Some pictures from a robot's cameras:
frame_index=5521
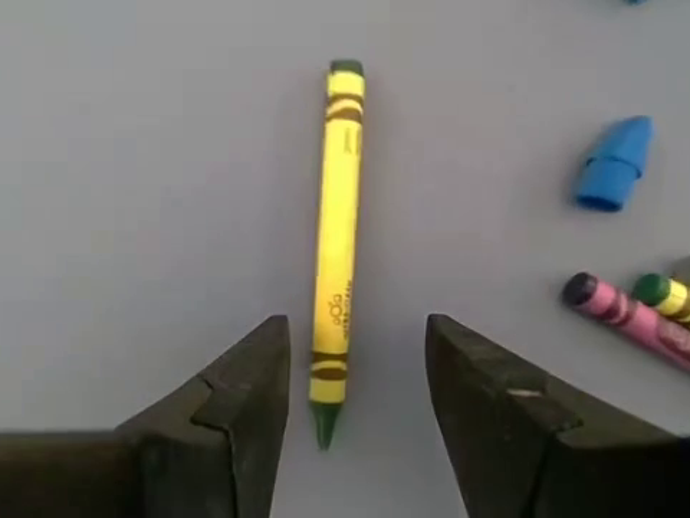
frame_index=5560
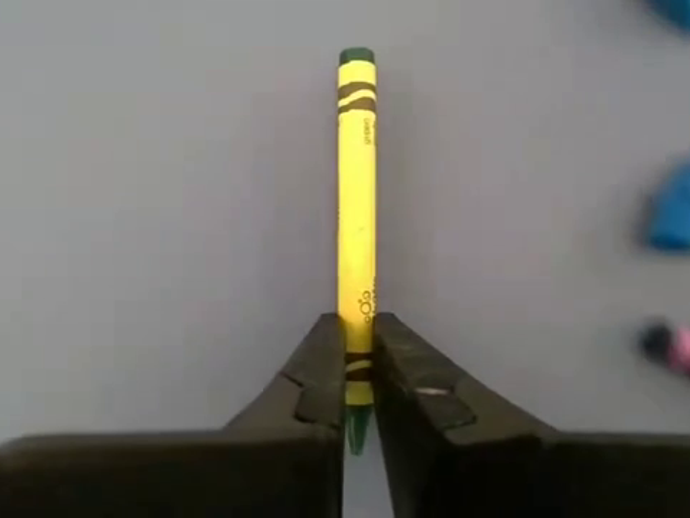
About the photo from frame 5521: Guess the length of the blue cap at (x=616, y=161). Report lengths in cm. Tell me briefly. 2.4cm end to end.
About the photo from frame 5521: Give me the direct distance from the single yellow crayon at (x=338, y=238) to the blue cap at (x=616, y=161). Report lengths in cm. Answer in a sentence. That's roughly 6.8cm.
